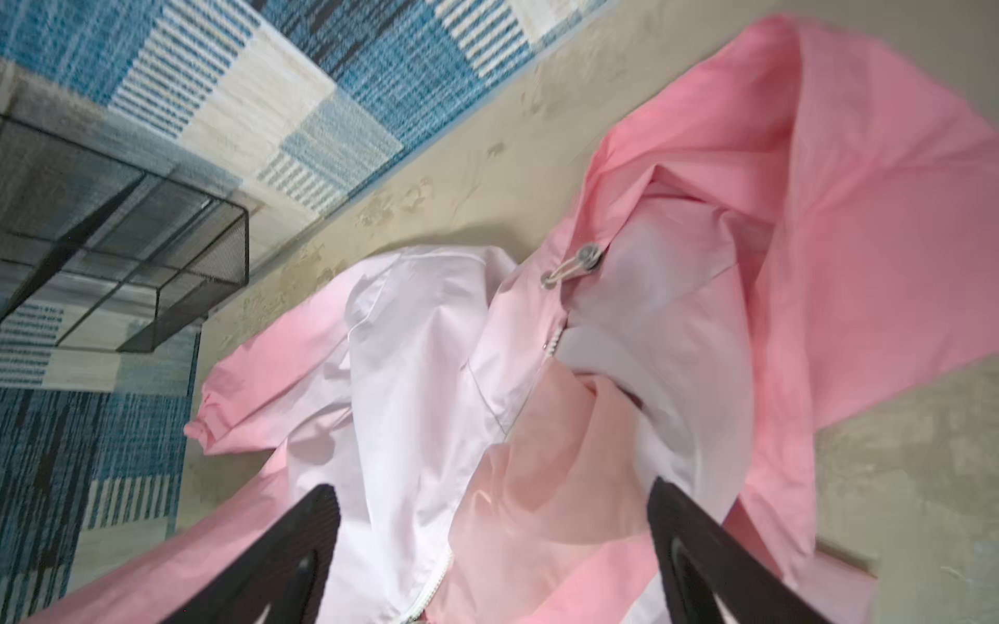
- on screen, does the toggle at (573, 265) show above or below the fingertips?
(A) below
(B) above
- (B)
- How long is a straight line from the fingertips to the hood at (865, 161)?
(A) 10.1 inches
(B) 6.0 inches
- (A)
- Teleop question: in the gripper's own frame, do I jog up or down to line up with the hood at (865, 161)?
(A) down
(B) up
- (B)
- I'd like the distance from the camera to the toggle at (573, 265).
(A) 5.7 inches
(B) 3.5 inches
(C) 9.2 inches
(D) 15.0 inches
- (C)
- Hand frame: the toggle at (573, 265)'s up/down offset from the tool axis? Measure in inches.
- Up: 0.2 inches
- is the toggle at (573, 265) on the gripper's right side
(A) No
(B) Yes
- (B)
